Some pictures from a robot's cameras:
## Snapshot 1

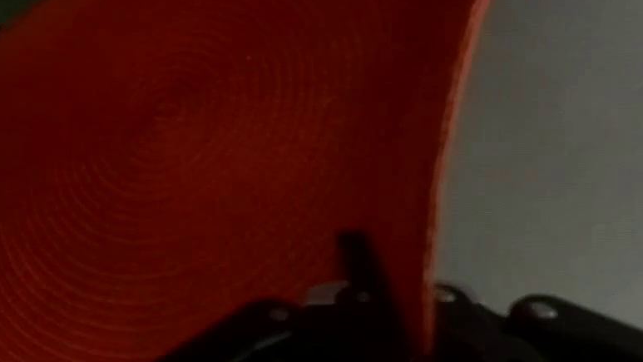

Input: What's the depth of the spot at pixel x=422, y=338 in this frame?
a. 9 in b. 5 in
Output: b.
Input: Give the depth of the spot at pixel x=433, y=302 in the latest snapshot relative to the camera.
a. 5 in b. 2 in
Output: a.
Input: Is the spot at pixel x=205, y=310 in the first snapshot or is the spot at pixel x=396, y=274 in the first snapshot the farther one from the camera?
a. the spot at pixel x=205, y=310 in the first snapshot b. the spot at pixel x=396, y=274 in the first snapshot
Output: a.
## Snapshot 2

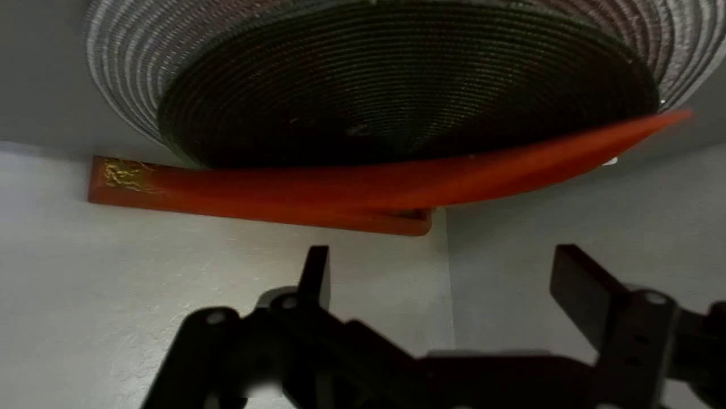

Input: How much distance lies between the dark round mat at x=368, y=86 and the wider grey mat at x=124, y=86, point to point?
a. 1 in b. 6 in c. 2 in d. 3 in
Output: b.
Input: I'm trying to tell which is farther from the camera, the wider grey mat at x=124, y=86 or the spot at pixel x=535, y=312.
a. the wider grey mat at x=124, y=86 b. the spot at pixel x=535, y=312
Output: b.
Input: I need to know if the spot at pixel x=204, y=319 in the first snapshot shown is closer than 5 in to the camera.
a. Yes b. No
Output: b.
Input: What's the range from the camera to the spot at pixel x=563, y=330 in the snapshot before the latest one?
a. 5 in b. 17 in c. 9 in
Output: a.
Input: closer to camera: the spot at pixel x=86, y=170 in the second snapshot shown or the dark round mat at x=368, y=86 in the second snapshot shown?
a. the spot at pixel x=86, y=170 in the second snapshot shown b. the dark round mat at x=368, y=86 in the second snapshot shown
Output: b.
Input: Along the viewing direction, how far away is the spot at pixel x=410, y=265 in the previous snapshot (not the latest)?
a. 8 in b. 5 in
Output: b.
